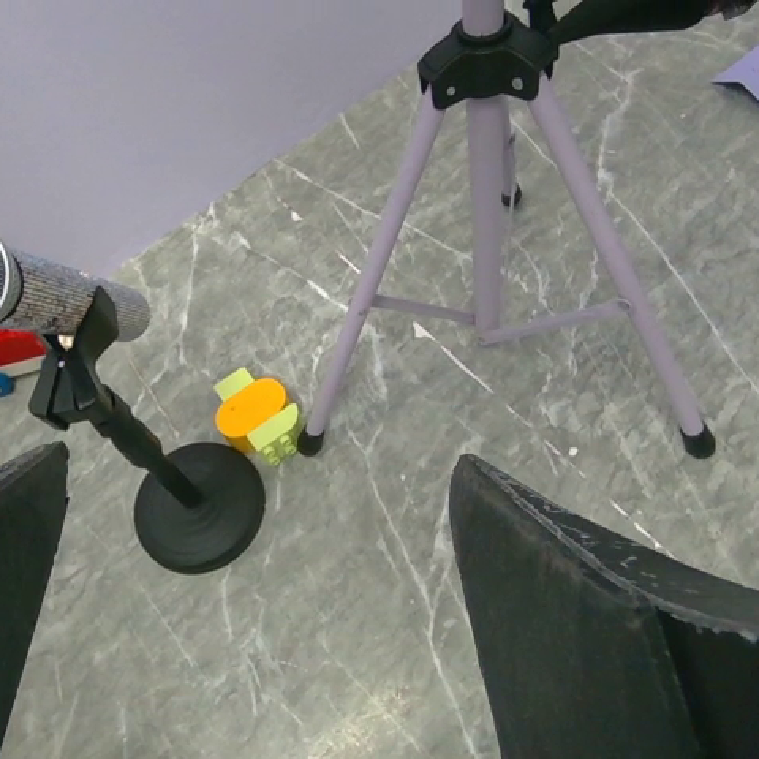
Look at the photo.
Give the horizontal offset in the image from the fingertips to the stand at [200, 494].
6.3cm left
Tell me the distance between the camera and the stand at [200, 494].
54.6cm
